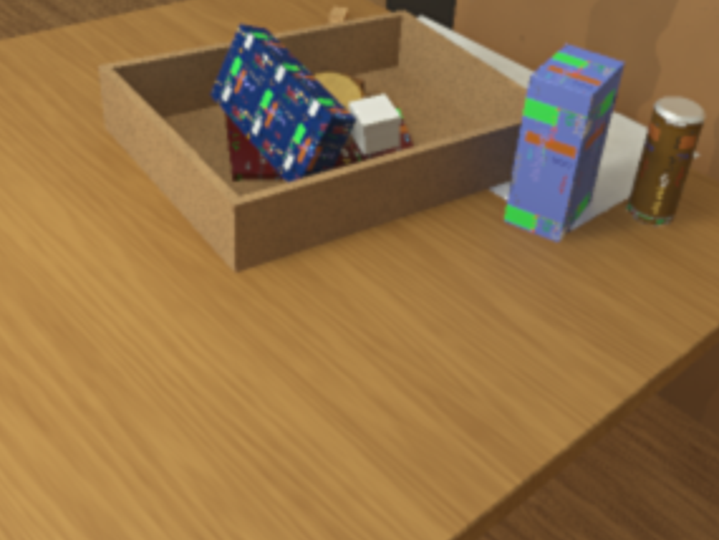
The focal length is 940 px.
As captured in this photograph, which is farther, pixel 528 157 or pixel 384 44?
pixel 384 44

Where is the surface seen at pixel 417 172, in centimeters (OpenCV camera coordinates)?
(5.9, -9.9, 95.2)

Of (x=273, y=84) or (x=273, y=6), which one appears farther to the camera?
(x=273, y=6)

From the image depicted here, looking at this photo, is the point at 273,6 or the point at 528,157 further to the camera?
the point at 273,6

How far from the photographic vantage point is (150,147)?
977 millimetres

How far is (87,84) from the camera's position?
1.158 m

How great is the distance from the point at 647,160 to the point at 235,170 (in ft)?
1.411

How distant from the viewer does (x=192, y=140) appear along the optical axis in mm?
1066

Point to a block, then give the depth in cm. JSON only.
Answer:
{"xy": [374, 124], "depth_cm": 94.6}

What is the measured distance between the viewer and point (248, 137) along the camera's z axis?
1028mm

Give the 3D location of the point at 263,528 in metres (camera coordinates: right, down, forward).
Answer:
(-0.065, 0.177, 0.667)

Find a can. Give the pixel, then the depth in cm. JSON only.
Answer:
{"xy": [664, 160], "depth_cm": 94.0}

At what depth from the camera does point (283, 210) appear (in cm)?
87.9

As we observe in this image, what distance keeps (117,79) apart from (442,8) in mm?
1407

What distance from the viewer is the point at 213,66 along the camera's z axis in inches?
43.28

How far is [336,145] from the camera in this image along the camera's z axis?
3.163 ft

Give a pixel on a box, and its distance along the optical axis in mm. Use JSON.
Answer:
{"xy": [561, 140], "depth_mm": 895}

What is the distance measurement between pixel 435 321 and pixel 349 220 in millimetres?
150

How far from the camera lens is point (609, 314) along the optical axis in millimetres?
871

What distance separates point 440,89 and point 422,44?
0.062m
